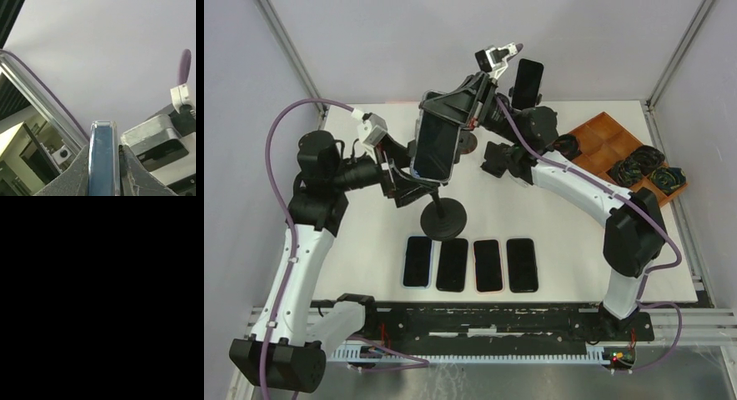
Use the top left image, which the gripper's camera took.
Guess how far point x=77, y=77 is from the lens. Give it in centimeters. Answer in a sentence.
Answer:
Point x=77, y=77 is at a depth of 80.6cm.
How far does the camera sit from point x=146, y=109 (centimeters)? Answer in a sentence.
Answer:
Point x=146, y=109 appears at a camera distance of 72.4cm.
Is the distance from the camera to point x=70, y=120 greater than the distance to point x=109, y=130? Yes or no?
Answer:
Yes.
